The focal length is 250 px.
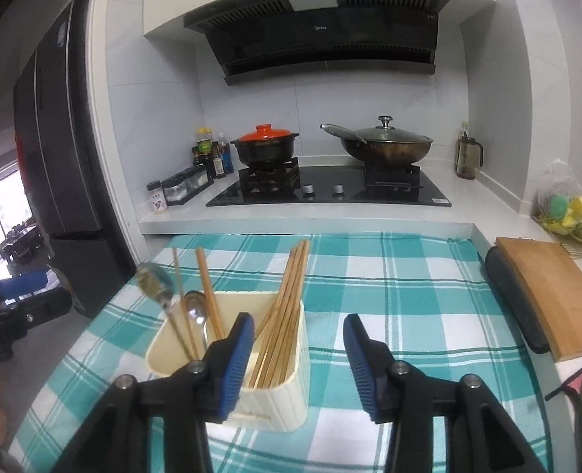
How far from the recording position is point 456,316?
1.113 ft

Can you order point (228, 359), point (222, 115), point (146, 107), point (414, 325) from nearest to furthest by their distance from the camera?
point (228, 359), point (414, 325), point (146, 107), point (222, 115)

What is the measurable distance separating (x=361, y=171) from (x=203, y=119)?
80.1cm

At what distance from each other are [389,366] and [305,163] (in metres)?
1.083

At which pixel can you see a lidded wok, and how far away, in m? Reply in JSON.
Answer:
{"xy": [388, 145], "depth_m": 0.637}

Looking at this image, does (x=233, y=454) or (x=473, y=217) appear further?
(x=473, y=217)

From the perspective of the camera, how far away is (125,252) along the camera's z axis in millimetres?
757

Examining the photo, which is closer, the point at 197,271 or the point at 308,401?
the point at 308,401

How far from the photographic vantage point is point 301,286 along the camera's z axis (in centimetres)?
26.3

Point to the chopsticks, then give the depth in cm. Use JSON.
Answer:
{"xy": [289, 296], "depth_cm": 26.5}

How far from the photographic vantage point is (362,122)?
972 millimetres

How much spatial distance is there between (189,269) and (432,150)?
3.447ft

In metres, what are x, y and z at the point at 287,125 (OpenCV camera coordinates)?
(-0.018, -0.499, 1.055)

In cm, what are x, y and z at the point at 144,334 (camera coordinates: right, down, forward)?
(-27.5, 17.8, 38.5)

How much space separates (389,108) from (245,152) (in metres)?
0.630

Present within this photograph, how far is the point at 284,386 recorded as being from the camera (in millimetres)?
176

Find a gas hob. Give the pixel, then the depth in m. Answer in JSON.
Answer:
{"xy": [326, 190], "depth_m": 0.753}

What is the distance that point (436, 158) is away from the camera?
949 millimetres

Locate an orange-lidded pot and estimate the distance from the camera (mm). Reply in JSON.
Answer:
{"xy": [267, 145], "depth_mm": 784}

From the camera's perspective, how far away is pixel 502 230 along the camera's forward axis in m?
0.451

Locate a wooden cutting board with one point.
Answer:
[556,292]

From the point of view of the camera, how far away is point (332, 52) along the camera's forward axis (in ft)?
2.529

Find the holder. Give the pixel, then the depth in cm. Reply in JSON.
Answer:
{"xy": [277, 395], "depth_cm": 17.6}
